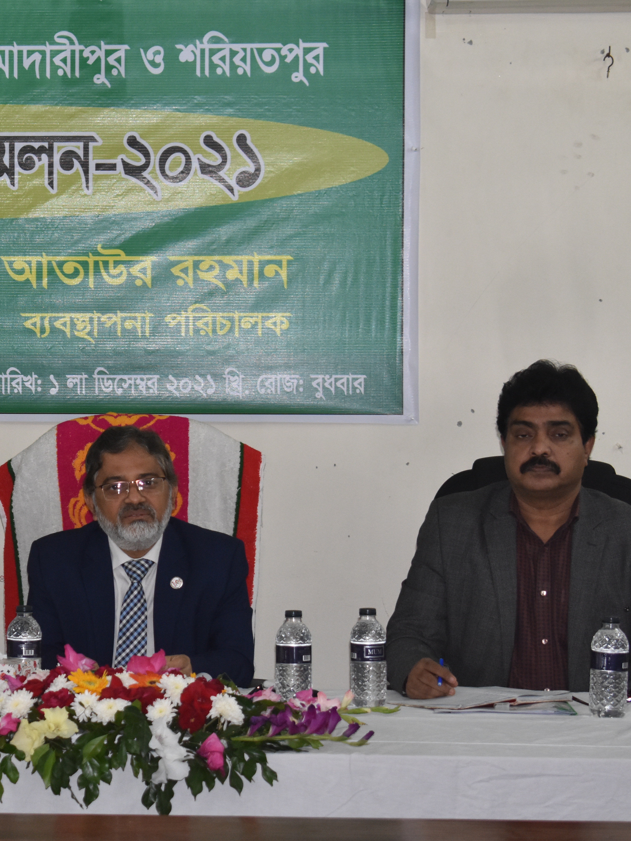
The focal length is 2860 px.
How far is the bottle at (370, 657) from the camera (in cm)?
537.0
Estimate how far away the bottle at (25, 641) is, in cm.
546.0
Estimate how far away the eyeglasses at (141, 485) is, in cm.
554.0
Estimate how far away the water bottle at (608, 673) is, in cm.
517.0
